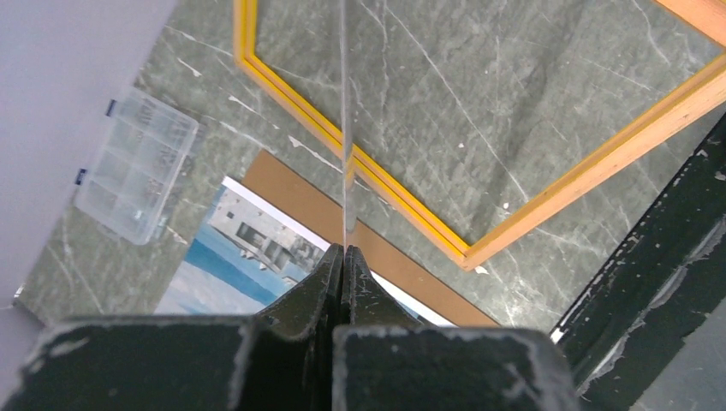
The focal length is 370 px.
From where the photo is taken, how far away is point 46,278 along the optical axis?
24.44 inches

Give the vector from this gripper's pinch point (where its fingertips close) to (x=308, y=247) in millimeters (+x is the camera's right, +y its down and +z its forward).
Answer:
(-68, 37, 368)

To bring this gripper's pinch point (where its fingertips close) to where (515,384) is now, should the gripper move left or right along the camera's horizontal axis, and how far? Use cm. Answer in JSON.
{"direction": "right", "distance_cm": 1.9}

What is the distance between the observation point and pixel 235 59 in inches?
21.35

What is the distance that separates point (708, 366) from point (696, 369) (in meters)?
0.013

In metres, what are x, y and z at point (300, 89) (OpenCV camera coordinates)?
(-0.088, -0.168, 0.523)

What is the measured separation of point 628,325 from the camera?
1.432 ft

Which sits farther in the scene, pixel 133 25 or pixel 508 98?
pixel 133 25

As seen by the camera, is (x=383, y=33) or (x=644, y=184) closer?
(x=644, y=184)

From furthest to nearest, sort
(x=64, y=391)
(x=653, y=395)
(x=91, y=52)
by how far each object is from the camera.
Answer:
(x=91, y=52) → (x=653, y=395) → (x=64, y=391)

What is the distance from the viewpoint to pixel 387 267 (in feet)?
1.628

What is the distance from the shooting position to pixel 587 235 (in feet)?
1.471

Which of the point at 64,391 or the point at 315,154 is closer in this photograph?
the point at 64,391

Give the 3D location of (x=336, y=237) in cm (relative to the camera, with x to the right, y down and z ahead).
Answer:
(-3.5, 4.1, 51.0)

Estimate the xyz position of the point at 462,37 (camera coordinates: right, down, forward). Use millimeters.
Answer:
(131, -221, 476)

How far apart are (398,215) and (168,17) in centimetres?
46.6

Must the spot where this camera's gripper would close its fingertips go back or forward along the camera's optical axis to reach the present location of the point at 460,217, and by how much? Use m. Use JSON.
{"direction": "forward", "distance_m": 0.331}

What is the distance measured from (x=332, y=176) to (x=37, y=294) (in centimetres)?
56.0

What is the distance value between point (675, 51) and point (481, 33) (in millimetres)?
220

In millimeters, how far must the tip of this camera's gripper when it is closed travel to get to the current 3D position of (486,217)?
363

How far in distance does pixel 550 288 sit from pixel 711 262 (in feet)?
0.564

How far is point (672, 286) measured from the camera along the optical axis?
16.77 inches

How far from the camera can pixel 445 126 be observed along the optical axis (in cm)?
48.2

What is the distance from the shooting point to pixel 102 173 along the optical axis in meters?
0.550

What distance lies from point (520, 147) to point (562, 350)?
25.8 centimetres

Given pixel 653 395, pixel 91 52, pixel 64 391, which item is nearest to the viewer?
pixel 64 391

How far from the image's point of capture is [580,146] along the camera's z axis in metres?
0.449
